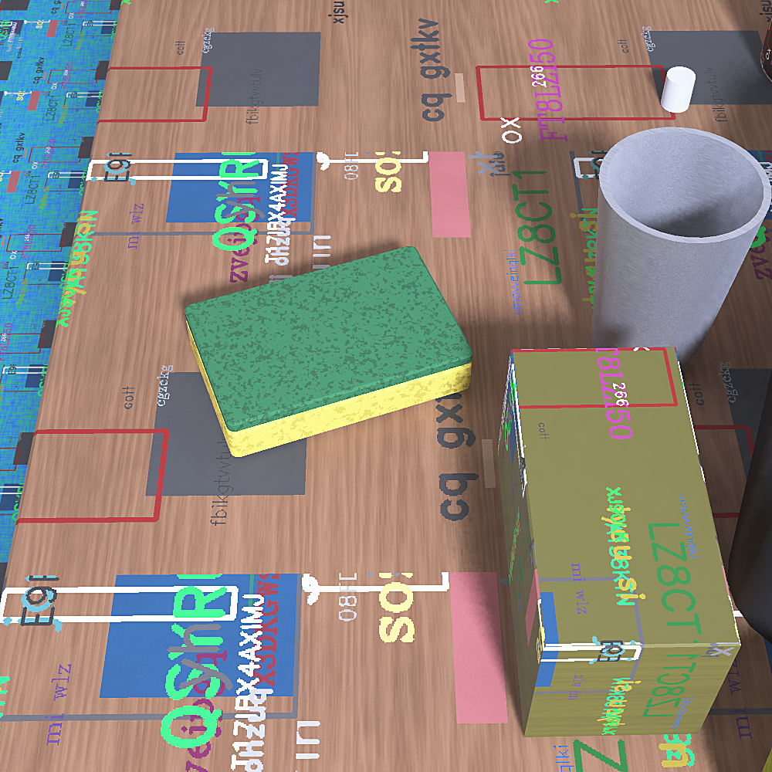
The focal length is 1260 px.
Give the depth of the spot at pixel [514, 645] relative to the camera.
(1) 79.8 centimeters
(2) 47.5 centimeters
2
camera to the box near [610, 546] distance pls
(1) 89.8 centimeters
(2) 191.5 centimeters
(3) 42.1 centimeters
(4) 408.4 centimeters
3
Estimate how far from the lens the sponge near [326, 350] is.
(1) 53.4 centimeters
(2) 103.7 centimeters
1
